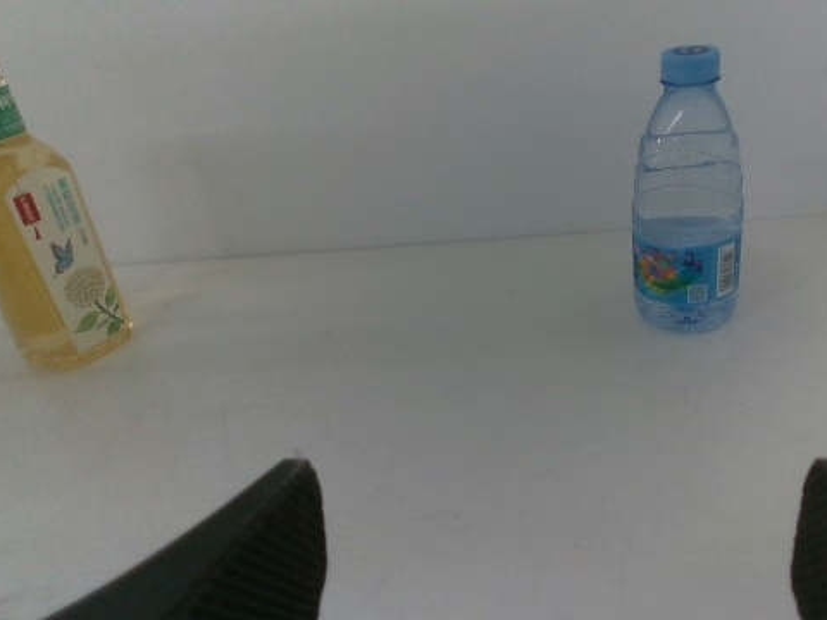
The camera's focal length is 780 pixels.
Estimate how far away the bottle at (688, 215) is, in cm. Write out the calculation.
Real size ≈ 16.5 cm
Edges: (688, 47), (688, 331)
Size in the image = 331 − 47 = 284 px
Distance = focal length × real size / size in the image = 780 × 16.5 / 284 = 45.3 cm
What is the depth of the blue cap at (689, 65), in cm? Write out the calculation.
Real size ≈ 3.0 cm
Edges: (662, 65), (719, 65)
Size in the image = 719 − 662 = 57 px
Distance = focal length × real size / size in the image = 780 × 3.0 / 57 = 41.1 cm
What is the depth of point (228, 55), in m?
0.579
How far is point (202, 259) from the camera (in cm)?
66.7
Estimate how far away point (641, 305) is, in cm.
49.2
